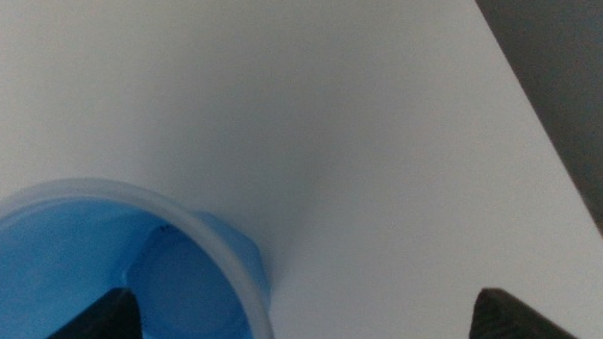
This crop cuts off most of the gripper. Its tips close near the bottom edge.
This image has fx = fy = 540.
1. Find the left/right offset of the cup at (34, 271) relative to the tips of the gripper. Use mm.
60 left
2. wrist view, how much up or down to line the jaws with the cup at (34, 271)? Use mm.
11 up
